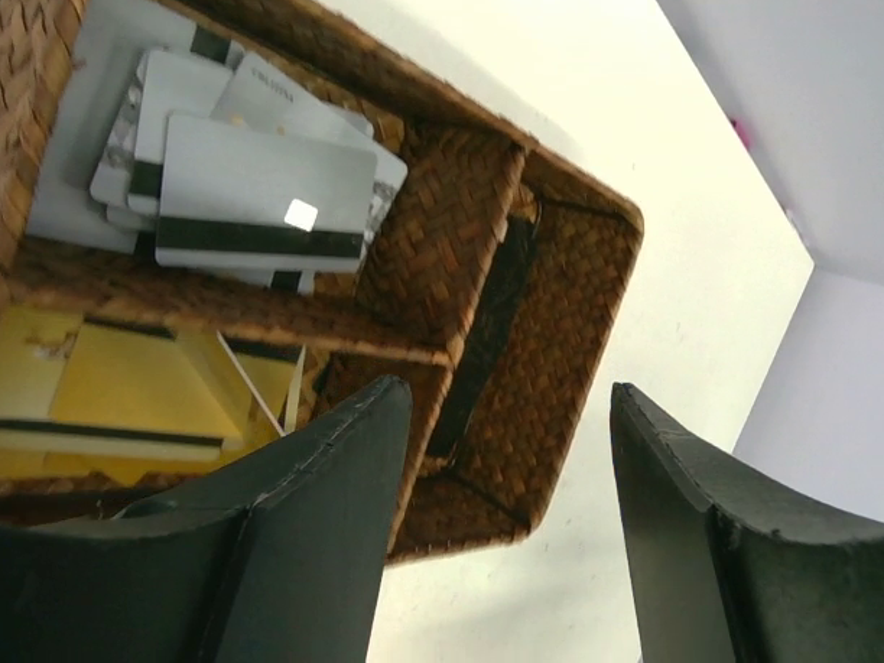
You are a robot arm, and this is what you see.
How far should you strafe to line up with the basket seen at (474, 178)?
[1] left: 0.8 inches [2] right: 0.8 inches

[1] left: 0.8 inches

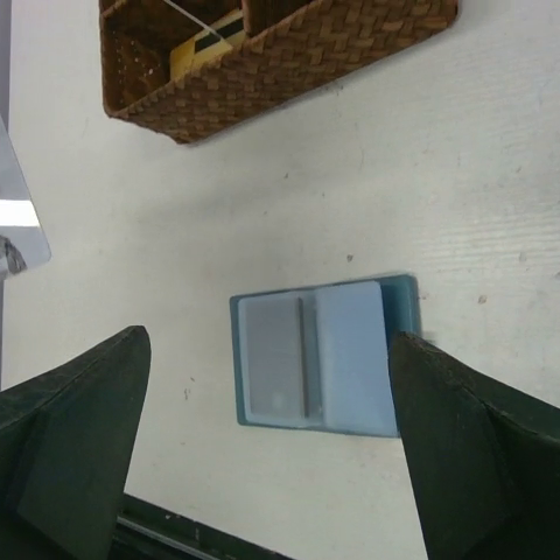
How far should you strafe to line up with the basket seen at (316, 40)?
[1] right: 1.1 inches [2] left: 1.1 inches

[1] right: 1.1 inches

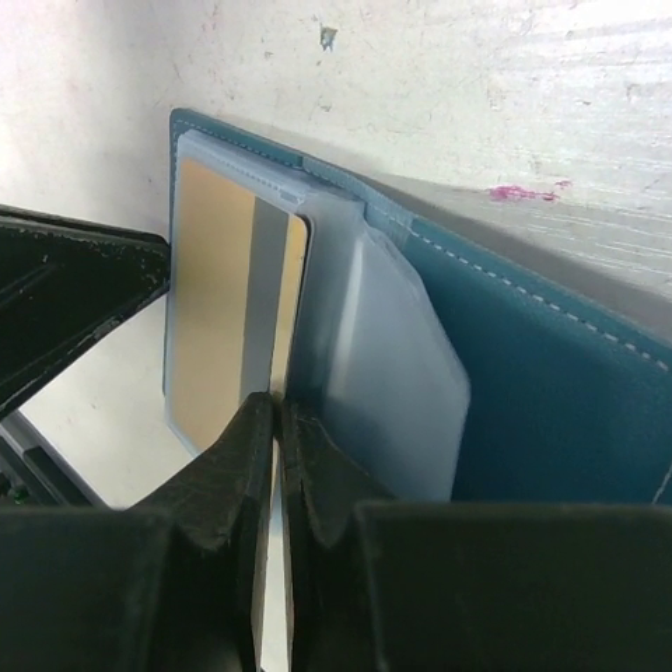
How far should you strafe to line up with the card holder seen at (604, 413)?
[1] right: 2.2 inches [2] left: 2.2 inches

[1] right: 2.2 inches

